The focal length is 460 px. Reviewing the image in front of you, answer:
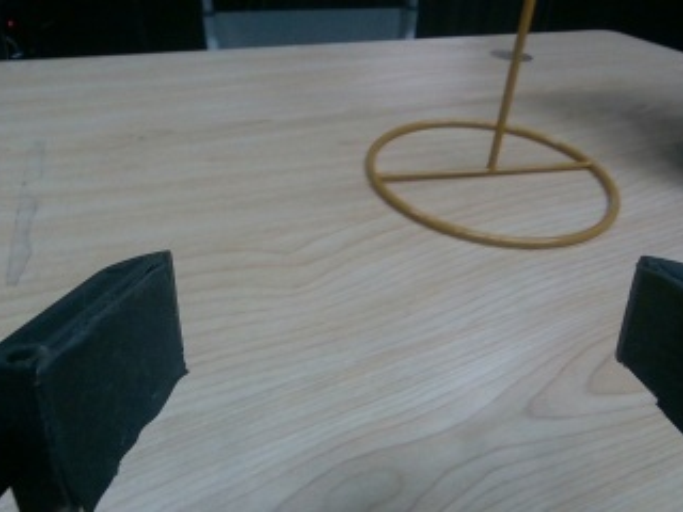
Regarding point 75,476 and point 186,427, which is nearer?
point 75,476

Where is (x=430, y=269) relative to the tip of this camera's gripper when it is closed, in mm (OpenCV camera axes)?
(30, -1, 110)

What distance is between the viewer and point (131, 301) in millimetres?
74

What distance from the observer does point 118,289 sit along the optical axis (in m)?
0.074

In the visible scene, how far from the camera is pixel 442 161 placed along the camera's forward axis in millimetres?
314

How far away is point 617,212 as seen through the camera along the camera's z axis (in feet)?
0.871

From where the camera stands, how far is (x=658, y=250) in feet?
0.795

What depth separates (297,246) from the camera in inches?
9.26

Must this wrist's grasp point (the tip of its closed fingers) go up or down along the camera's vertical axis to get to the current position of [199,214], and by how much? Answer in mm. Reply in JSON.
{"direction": "up", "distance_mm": 30}

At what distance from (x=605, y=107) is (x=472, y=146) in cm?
17.3

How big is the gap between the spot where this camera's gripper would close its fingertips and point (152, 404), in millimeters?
59

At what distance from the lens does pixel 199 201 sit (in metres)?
0.264

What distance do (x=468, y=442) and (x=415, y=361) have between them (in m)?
0.037

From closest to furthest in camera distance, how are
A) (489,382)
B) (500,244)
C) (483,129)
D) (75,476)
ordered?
1. (75,476)
2. (489,382)
3. (500,244)
4. (483,129)

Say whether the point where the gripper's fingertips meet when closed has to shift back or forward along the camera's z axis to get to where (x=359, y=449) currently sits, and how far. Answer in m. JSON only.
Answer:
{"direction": "forward", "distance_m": 0.038}

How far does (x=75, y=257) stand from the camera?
22.3cm

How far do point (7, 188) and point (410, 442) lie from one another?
0.264 metres

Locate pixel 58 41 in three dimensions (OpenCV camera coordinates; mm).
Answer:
(-1011, -768, 1680)

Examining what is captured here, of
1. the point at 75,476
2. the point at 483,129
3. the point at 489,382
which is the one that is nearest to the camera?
the point at 75,476

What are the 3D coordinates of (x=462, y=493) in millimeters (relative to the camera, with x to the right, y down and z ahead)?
(37, 73, 141)

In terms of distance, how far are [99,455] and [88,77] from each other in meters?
0.442

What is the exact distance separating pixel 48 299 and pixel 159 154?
13.7 centimetres

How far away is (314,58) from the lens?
49.0 centimetres

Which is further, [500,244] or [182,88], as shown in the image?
[182,88]

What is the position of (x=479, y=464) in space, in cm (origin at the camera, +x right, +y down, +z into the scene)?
(4.5, 6.7, 14.8)

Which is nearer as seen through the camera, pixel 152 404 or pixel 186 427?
pixel 152 404

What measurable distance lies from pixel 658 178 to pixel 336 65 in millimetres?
313
